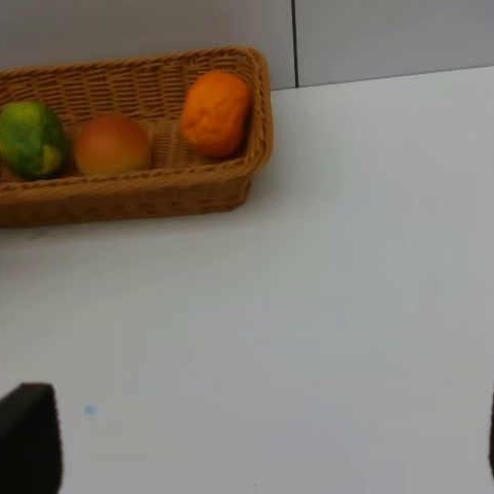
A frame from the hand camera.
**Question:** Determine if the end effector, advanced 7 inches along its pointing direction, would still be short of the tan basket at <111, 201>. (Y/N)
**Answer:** Y

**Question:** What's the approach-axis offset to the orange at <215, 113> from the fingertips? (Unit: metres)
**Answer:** 0.434 metres

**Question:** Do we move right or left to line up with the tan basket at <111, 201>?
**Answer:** left

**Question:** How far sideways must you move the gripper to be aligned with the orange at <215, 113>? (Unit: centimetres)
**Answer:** left: 3.5 centimetres

